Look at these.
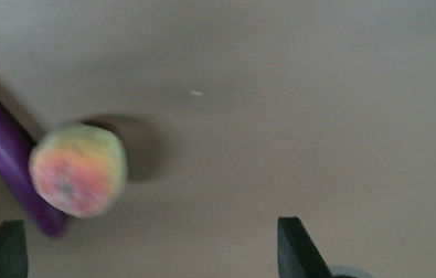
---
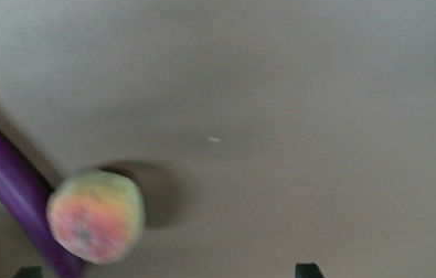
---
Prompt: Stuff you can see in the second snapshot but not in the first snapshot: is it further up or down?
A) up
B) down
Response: A) up

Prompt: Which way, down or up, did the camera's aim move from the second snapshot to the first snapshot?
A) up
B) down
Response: B) down

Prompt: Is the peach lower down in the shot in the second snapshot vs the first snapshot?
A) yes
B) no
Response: A) yes

